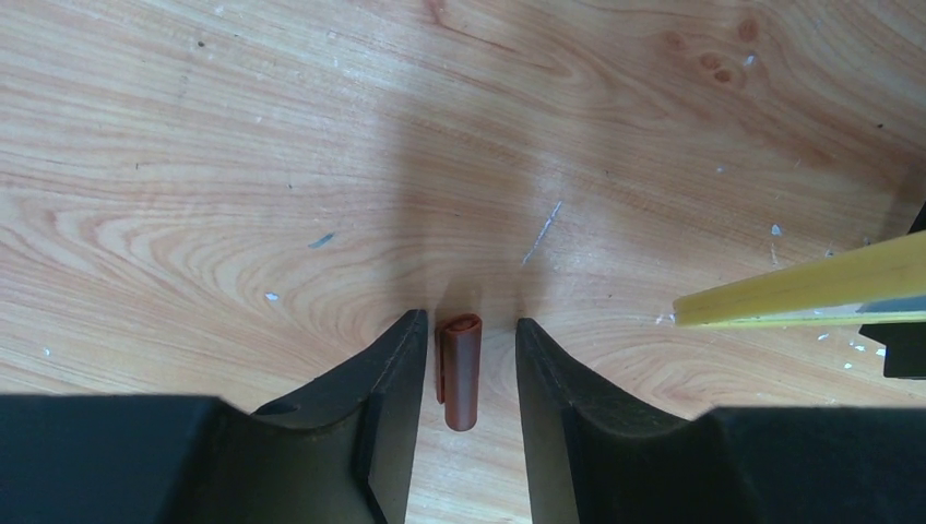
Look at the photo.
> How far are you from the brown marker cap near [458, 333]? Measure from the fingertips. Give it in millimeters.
9 millimeters
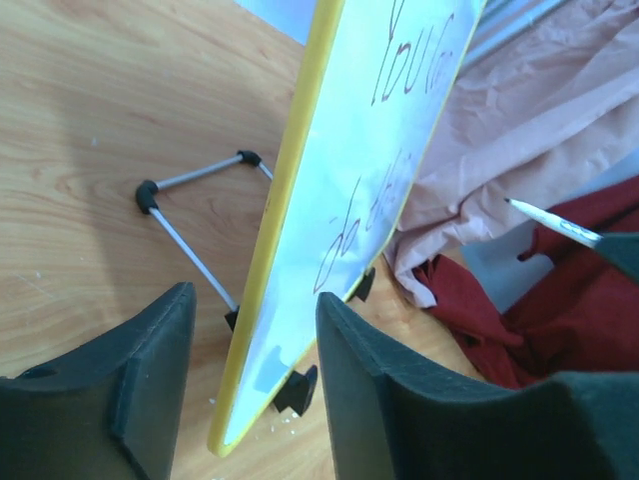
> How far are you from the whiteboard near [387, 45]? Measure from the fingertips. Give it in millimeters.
104 millimeters
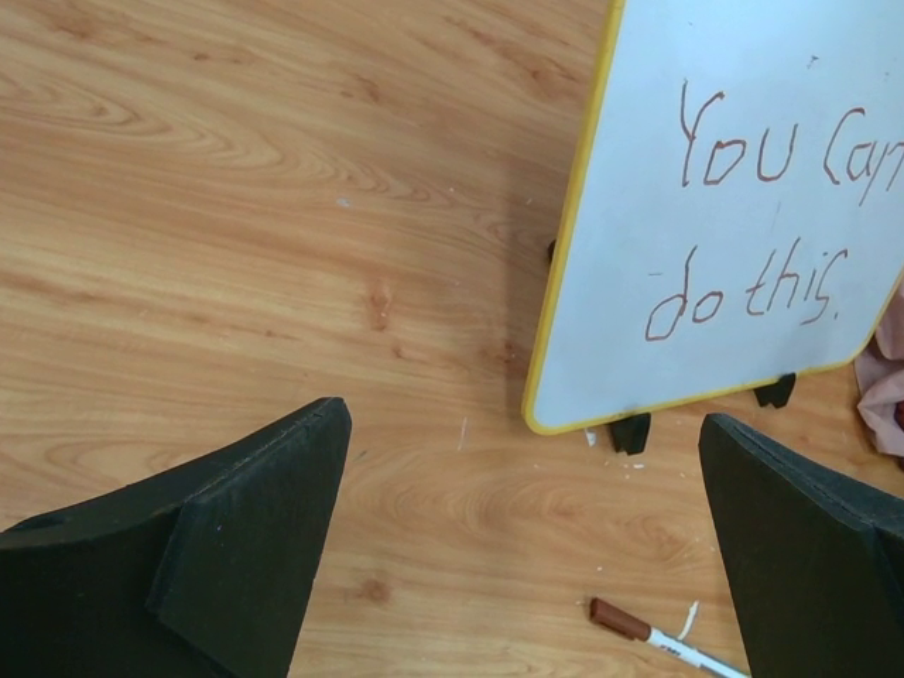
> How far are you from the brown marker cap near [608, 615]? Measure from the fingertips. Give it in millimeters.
269 millimeters
